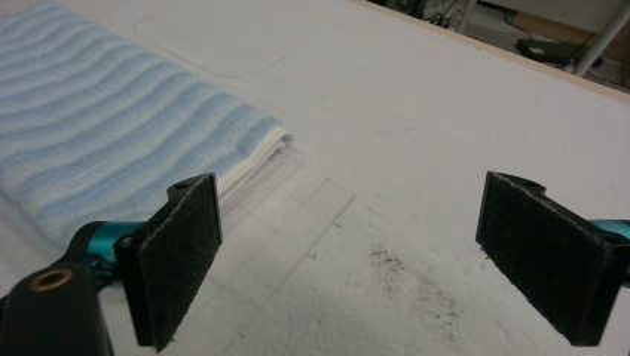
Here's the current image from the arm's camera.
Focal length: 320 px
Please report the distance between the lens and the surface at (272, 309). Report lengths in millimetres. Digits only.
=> 142
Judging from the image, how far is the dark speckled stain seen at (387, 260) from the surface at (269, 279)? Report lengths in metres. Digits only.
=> 0.059
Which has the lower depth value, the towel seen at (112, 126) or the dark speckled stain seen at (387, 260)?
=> dark speckled stain
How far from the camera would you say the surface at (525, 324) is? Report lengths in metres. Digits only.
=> 0.148
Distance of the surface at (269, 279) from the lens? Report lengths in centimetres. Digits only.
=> 15.1
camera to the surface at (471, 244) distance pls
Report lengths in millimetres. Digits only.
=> 175
